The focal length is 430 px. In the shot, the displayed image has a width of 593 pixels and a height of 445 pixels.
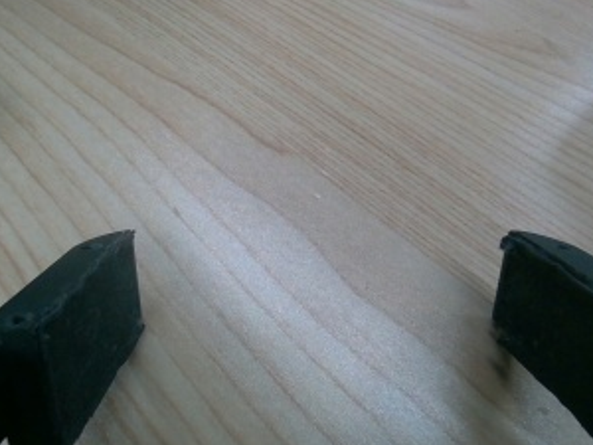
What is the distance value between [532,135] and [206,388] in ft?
0.38

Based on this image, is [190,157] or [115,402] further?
[190,157]

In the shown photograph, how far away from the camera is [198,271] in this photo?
0.10 metres

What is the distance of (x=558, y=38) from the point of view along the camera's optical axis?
0.494ft

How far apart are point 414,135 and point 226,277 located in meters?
0.07

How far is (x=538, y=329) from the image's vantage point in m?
0.08

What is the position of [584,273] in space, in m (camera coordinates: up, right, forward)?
(-0.008, 0.047, 0.071)

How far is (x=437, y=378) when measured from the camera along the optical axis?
0.310ft

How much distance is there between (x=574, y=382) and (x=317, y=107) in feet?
0.31

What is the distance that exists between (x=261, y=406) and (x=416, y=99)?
0.10 m

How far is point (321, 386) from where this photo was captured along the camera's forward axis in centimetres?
9.3

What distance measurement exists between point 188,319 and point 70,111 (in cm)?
7.7

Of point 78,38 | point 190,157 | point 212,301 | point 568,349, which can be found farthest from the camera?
point 78,38

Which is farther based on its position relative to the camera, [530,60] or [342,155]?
[530,60]

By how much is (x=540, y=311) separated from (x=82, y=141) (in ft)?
0.40

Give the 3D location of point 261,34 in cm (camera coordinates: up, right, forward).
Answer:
(6.5, -1.2, 14.8)

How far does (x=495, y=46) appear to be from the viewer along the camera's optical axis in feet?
0.48

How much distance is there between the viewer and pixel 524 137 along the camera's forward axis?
0.13 m

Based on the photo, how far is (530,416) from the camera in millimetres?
91

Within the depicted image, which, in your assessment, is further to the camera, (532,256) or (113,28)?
(113,28)

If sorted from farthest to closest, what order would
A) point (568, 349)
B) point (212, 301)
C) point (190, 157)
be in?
1. point (190, 157)
2. point (212, 301)
3. point (568, 349)

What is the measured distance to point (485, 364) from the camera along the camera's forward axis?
0.315 ft

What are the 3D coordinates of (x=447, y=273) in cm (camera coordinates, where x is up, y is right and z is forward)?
(-1.3, 3.7, 10.6)
